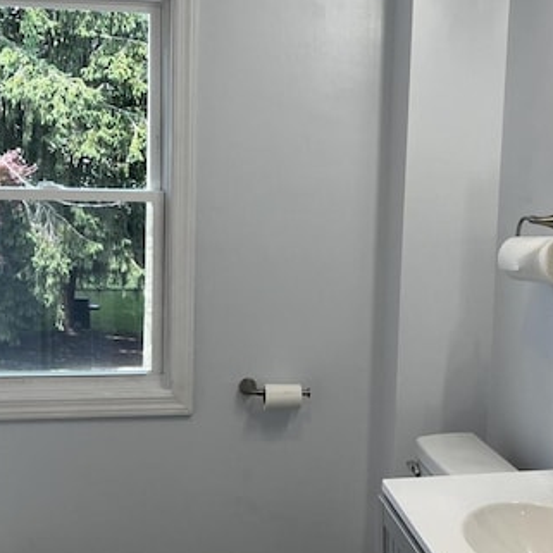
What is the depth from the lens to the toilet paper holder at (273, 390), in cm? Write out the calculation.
Edges: (237, 389), (309, 397)
Actual size across the line of sight: about 21.2 cm
Apparent size = sqrt((309 - 237)^2 + (397 - 389)^2) = 72 px
Focal length: about 1070 px
Depth = focal length * actual size / apparent size = 1070 * 21.2 / 72 = 315.1 cm
